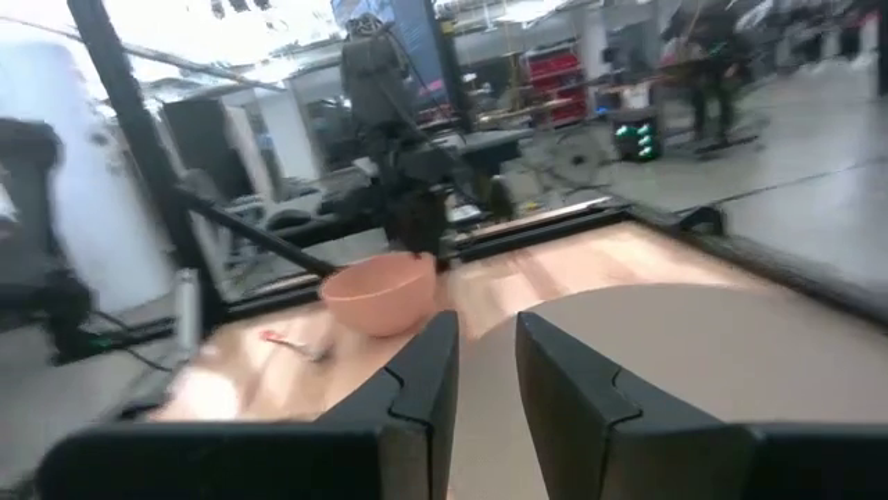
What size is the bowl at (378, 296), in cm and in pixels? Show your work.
Physical size ≈ 13.4 cm
Edge pixels: (329, 309), (434, 283)
Size in the image = √((434 - 329)² + (309 - 283)²) = 108 px
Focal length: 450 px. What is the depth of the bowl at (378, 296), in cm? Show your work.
Distance from the camera = focal length × physical size / size in the image = 450 × 13.4 / 108 = 55.8 cm
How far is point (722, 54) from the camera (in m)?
4.421
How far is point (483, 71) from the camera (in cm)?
486.3
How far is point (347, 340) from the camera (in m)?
0.590
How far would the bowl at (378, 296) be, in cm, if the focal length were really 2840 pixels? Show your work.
Distance from the camera = focal length × physical size / size in the image = 2840 × 13.4 / 108 = 352.4 cm
